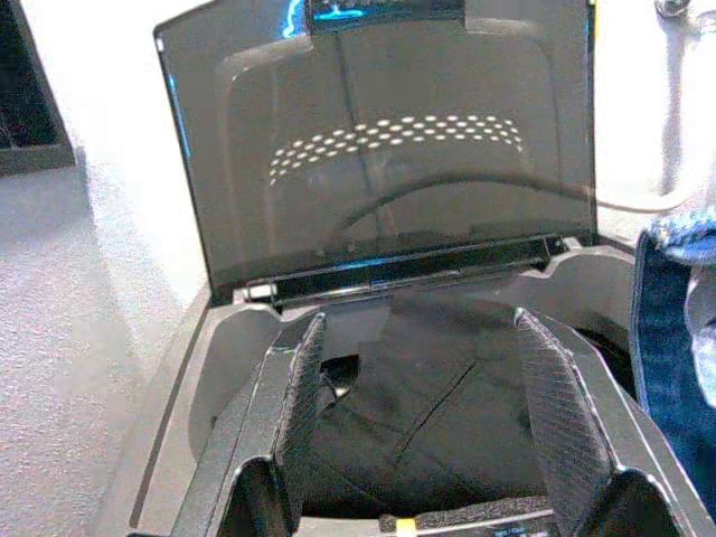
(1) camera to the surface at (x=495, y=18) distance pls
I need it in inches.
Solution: 17.4
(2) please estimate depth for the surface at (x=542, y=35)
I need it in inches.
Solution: 17.8
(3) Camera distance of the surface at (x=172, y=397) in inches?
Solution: 12.8
